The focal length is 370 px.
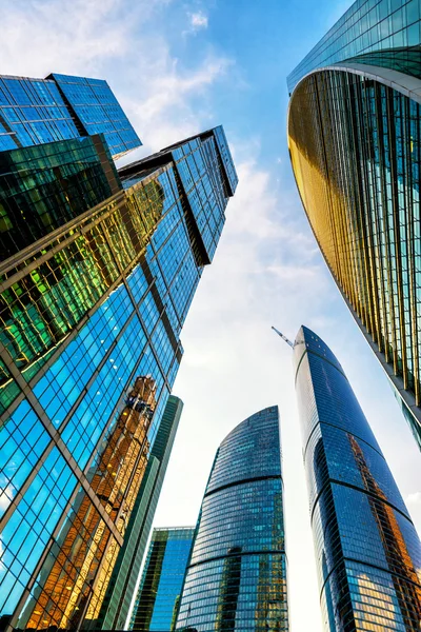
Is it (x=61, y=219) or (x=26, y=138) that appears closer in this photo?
(x=61, y=219)

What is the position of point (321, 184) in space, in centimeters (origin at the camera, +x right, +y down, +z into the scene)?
(2027, -2392, 6775)

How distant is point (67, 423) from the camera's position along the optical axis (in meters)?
39.5

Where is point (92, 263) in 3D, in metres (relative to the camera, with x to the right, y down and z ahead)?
(-15.33, -6.74, 48.03)

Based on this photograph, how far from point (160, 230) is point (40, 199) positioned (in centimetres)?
3506

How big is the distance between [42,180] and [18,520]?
31.6 metres

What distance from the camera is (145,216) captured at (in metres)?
64.4

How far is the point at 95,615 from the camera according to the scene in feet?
145

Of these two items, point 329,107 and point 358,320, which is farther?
point 358,320

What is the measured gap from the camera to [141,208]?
6291cm

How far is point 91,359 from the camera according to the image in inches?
1764

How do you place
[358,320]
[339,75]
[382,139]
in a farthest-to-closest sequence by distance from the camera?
1. [358,320]
2. [339,75]
3. [382,139]

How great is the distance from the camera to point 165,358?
7038 centimetres

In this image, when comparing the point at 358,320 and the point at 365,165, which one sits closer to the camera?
the point at 365,165

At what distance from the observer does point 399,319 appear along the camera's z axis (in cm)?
3988

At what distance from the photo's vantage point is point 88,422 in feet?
143

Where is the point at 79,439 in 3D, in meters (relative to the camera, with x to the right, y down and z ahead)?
(-14.61, 13.79, 41.38)

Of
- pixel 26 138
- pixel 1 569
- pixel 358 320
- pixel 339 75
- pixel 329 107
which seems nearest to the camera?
pixel 1 569

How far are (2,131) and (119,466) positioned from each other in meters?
57.8

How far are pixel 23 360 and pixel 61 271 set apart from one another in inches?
460

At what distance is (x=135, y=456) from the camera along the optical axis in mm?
55938

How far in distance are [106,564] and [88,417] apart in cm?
1928

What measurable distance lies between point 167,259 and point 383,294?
1686 inches
